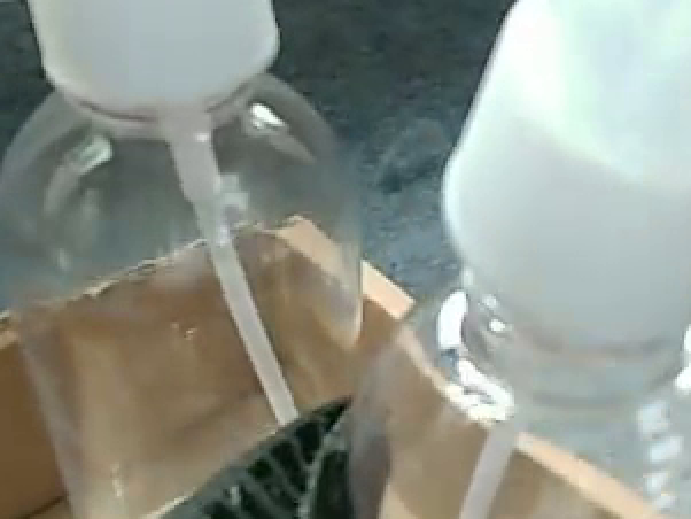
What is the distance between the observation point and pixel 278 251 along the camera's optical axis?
0.124 m

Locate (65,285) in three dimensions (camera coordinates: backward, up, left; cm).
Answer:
(-12.0, -0.3, 3.1)

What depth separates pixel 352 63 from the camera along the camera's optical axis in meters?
0.309

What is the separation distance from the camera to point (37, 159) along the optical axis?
0.116m

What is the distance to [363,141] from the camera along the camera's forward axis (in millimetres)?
279

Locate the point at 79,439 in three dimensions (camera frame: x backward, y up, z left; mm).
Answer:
(-137, -23, 33)

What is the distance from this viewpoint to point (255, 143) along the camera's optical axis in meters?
0.115

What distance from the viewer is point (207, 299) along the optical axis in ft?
0.404

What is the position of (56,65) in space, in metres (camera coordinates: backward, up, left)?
(-0.105, 0.019, 0.028)

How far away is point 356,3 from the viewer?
0.336m

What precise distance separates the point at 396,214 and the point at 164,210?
145 millimetres

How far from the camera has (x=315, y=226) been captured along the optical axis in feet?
0.417

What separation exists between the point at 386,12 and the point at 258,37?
23.7 cm

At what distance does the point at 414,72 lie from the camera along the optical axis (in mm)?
306
